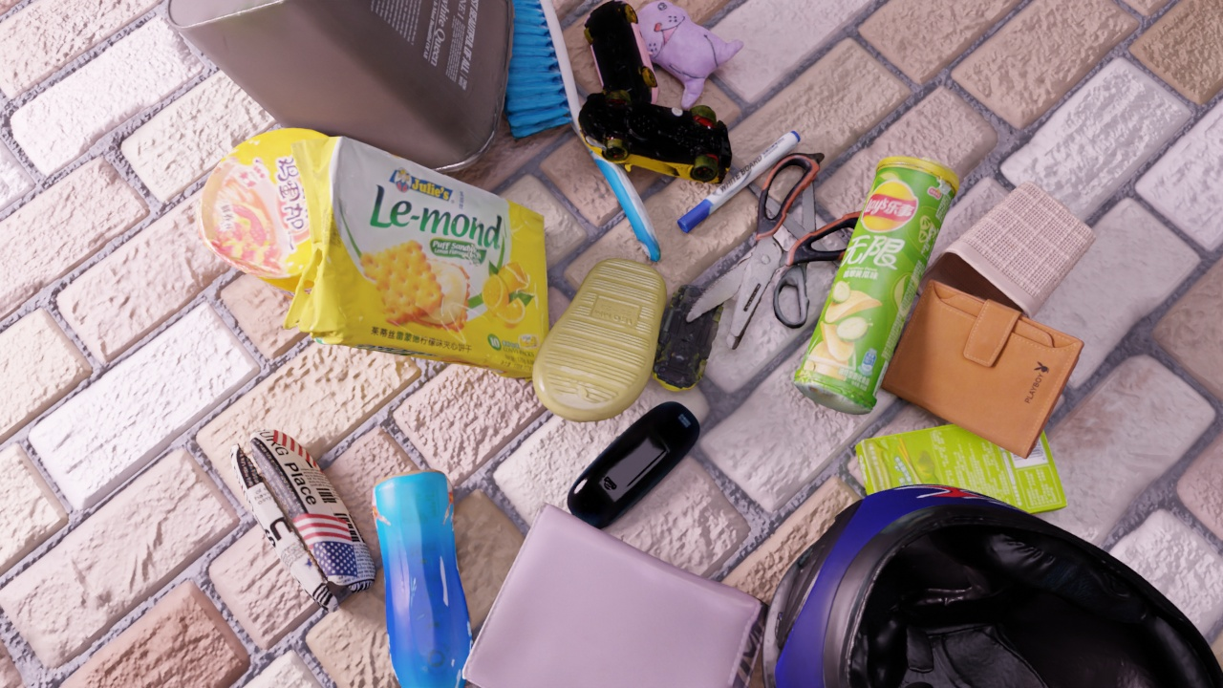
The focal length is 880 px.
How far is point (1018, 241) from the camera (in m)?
0.722
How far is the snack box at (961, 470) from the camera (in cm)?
74.0
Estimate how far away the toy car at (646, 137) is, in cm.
81.5
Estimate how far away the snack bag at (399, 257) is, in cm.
71.3
